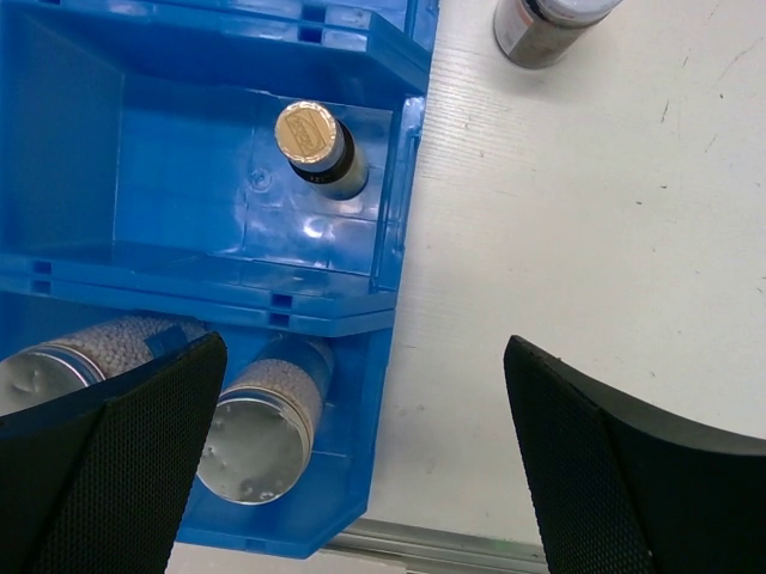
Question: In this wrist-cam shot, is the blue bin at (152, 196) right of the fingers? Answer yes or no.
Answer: no

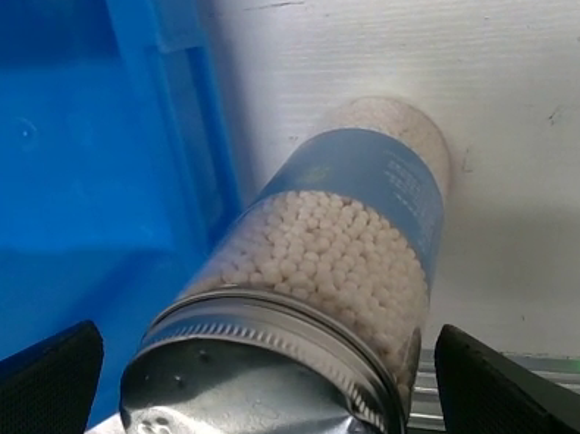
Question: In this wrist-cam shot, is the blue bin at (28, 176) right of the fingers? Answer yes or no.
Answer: no

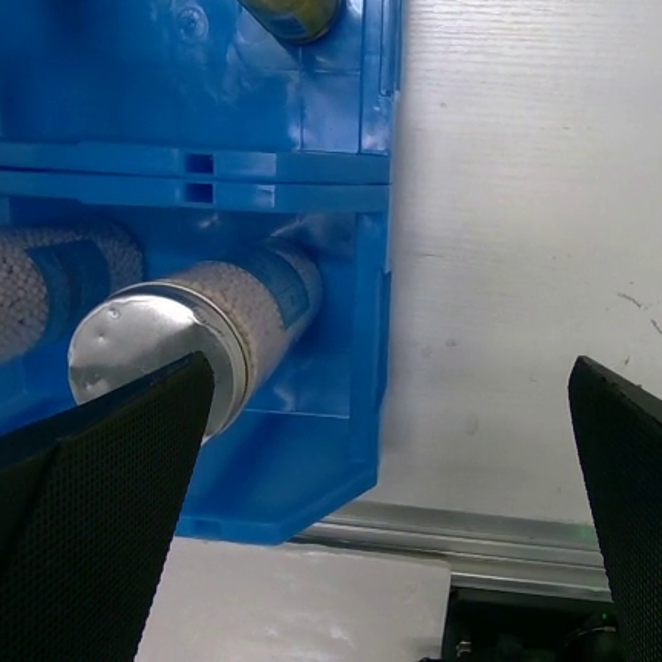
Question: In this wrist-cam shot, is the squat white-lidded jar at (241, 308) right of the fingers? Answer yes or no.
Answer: no

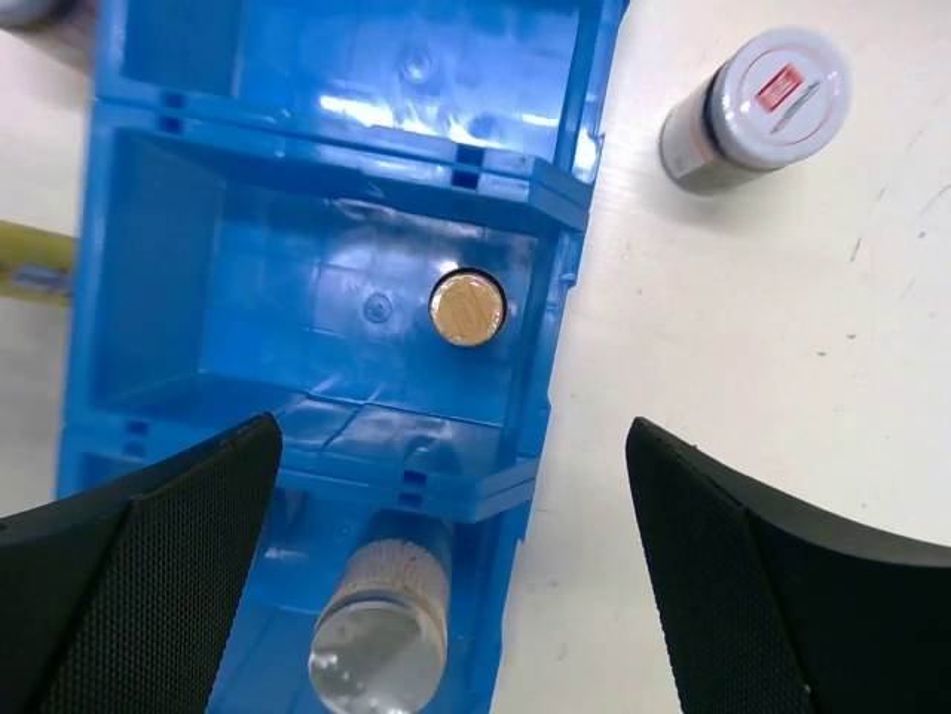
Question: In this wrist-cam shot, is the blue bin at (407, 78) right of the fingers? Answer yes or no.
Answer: no

